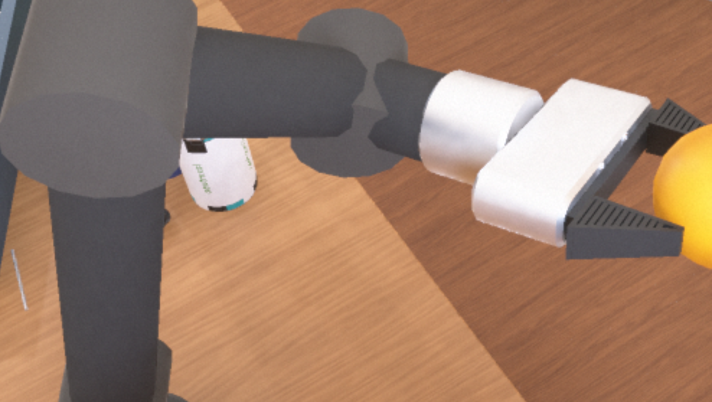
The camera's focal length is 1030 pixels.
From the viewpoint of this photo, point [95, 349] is 0.64 m away.
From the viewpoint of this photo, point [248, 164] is 0.98 m away.
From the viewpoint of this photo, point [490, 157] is 0.59 m away.
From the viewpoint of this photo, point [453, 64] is 1.96 m away.
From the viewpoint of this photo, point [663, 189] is 0.54 m away.
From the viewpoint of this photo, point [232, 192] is 0.99 m away.
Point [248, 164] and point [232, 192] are 0.03 m apart.
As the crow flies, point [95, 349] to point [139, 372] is 0.05 m.
